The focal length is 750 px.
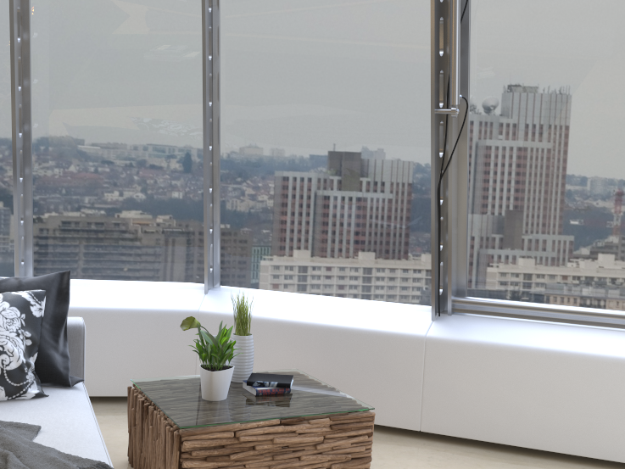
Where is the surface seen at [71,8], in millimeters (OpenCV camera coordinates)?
(-1509, -1415, 4774)

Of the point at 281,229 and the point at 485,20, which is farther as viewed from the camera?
the point at 281,229

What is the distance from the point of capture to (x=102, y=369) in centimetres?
493

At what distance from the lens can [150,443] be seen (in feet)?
11.5

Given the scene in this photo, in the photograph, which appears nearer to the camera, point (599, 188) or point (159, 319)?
point (599, 188)

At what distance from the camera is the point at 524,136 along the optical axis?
4421mm

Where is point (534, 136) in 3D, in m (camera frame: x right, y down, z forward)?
(1.31, -0.58, 4.40)

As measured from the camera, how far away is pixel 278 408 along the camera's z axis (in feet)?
11.5

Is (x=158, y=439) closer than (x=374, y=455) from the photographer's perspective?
Yes

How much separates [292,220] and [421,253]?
0.92 metres

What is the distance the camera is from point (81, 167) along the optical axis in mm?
5122

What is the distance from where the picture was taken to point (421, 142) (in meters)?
4.66

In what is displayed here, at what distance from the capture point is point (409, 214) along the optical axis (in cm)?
484

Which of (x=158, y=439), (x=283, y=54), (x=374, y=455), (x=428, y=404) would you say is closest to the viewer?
(x=158, y=439)

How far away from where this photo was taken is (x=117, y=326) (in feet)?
16.2

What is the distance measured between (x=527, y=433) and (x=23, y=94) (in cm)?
374

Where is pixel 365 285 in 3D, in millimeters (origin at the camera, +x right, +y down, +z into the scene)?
(364, 346, 5104)

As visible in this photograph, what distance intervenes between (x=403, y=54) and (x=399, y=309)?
1598 mm

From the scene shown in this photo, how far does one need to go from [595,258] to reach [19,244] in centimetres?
365

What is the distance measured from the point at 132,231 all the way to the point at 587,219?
3.04 m

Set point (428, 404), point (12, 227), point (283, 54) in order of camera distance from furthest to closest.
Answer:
point (12, 227) > point (283, 54) > point (428, 404)

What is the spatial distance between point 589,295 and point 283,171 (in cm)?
212

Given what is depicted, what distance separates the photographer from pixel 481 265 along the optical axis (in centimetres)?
476
